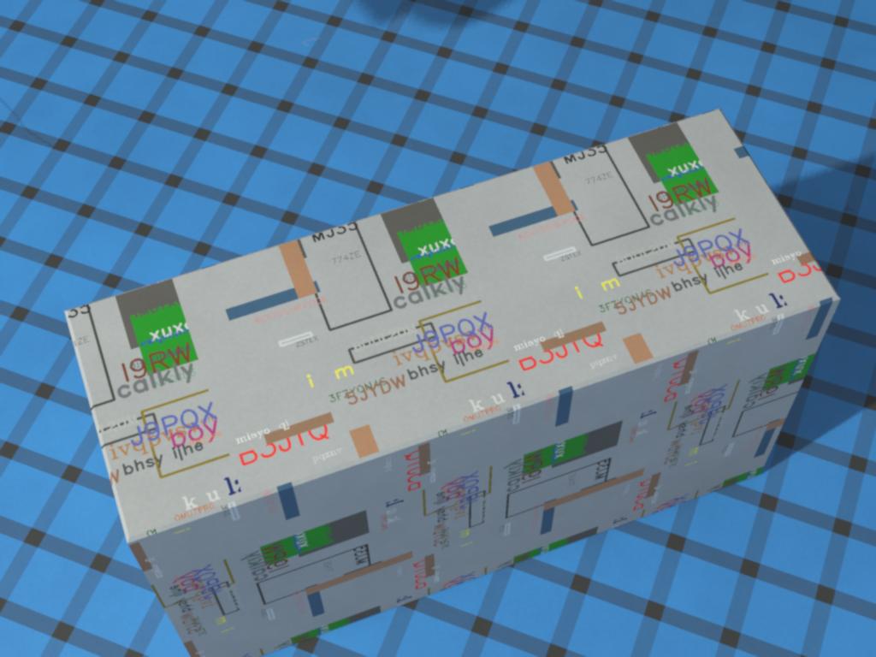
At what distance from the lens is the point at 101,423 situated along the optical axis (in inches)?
11.15

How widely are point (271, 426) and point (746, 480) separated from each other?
156 millimetres

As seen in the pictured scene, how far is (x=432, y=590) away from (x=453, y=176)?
142 millimetres

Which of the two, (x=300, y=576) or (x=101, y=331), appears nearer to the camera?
(x=101, y=331)

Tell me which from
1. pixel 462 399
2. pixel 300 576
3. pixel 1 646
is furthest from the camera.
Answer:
pixel 1 646

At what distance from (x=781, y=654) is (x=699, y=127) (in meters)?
0.140

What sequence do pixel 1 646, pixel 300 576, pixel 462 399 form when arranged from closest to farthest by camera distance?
1. pixel 462 399
2. pixel 300 576
3. pixel 1 646

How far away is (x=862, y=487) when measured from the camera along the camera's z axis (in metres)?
0.376

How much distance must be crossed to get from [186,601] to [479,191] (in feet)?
0.382

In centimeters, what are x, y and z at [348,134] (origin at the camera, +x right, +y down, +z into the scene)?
(-3.0, -6.4, 44.4)

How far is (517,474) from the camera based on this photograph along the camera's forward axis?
314 mm

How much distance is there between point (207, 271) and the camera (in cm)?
30.3

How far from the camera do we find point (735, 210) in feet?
1.017

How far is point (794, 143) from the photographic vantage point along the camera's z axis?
1.442 feet

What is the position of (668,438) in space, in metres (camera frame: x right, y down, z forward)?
(0.057, 0.027, 0.330)

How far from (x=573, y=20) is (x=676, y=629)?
220 mm

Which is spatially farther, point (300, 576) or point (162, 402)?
point (300, 576)

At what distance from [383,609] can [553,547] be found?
0.049 metres

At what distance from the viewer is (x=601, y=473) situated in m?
0.333

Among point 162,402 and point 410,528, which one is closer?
point 162,402

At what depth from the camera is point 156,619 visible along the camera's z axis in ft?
1.175

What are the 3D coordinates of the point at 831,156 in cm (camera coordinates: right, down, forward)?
(12.9, -5.6, 43.6)

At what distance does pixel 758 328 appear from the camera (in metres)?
0.295
